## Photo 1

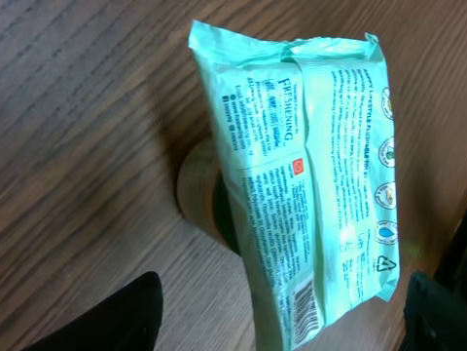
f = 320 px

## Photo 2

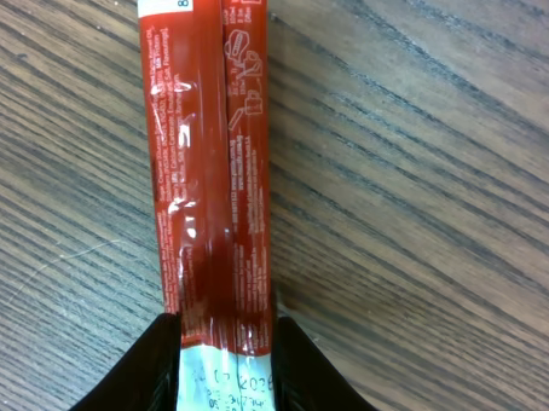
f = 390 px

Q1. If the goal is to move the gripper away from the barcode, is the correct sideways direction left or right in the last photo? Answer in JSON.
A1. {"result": "right"}

